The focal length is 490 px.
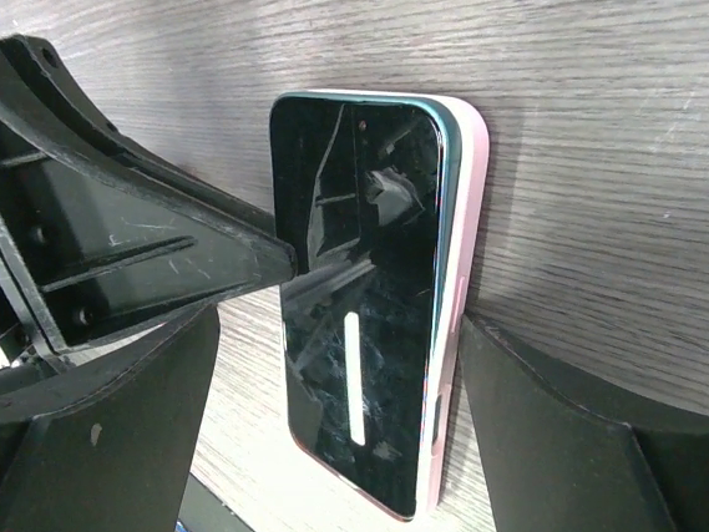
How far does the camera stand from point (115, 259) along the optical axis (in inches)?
6.08

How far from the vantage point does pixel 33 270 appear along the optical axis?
14.4 centimetres

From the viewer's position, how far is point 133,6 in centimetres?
24.0

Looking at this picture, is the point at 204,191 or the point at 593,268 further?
the point at 204,191

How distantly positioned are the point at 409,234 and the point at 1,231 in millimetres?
118

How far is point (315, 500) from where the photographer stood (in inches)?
9.10

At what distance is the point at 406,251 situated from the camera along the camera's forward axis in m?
0.138

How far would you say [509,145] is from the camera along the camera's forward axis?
13.2 cm

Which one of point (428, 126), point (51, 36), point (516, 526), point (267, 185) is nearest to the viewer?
point (516, 526)

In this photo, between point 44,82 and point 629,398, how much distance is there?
0.190 m

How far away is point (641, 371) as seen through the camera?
0.123 metres

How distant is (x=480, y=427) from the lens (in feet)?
0.423

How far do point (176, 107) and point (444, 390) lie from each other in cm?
18.3

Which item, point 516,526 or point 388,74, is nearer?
point 516,526

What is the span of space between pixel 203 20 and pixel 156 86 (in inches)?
2.09

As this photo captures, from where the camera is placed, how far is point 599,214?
121mm

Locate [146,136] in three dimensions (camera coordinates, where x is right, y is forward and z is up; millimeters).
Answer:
(-112, 260, 70)

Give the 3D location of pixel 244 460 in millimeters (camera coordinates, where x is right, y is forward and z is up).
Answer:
(-61, 269, -108)

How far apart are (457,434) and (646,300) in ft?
0.252

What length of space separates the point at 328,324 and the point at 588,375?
3.69 inches

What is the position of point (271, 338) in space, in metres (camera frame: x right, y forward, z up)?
(-0.039, 0.225, -0.033)

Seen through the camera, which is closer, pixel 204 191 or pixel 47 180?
pixel 47 180

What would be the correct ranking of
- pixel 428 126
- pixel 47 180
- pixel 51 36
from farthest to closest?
1. pixel 51 36
2. pixel 47 180
3. pixel 428 126
